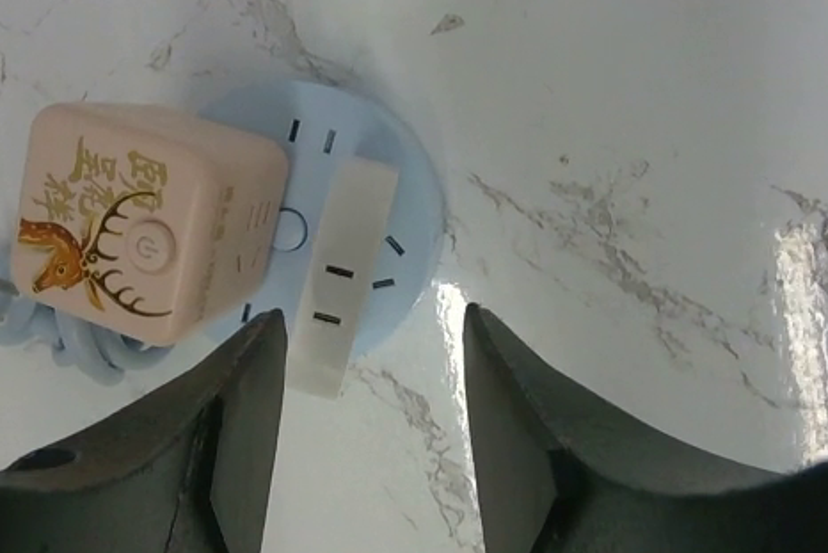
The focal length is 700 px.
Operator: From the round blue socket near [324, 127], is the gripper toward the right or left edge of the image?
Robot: right
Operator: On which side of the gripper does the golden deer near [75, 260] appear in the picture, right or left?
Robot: left
